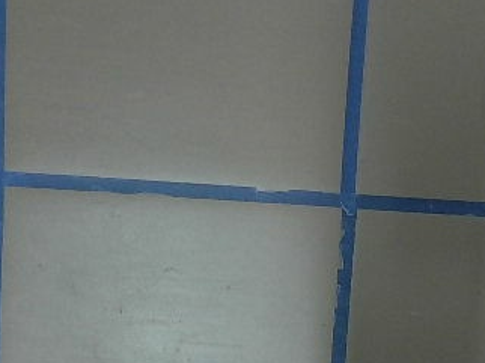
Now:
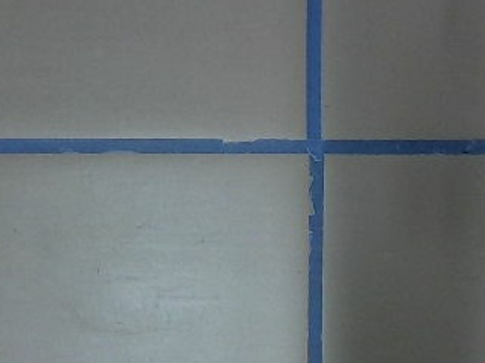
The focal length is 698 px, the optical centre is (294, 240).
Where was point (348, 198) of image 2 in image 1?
[379, 254]
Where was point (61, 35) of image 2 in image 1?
[101, 74]
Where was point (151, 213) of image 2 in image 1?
[179, 257]
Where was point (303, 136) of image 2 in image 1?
[337, 190]
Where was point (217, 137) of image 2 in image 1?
[251, 186]
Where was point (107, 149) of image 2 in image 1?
[140, 191]
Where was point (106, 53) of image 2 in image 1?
[145, 95]
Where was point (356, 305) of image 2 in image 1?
[380, 362]
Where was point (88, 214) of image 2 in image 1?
[115, 254]
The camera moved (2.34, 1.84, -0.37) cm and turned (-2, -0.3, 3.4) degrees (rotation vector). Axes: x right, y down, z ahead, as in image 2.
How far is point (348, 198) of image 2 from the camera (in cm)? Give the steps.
Match in image 1: (379, 254)
Lens distortion: small
Without the rotation = (379, 254) rotated by (2, 0.3, -3.4) degrees = (383, 224)
Disparity in x = 383 − 348 = 35 px
Pixels from centre = 383 − 294 = 89 px
Depth = (focal length × move right − pixels from centre × move ahead) ÷ disparity = (698 × 2.34 − 89 × (-0.37)) ÷ 35 = (1633.32 − (-32.93)) ÷ 35 = 1666.25 ÷ 35 = 47.6 cm
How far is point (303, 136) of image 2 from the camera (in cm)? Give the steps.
Match in image 1: (337, 190)
Lens distortion: small
Without the rotation = (337, 190) rotated by (2, 0.3, -3.4) degrees = (337, 163)
Disparity in x = 337 − 303 = 34 px
Pixels from centre = 337 − 294 = 43 px
Depth = (focal length × move right − pixels from centre × move ahead) ÷ disparity = (698 × 2.34 − 43 × (-0.37)) ÷ 34 = (1633.32 − (-15.91)) ÷ 34 = 1649.23 ÷ 34 = 48.5 cm
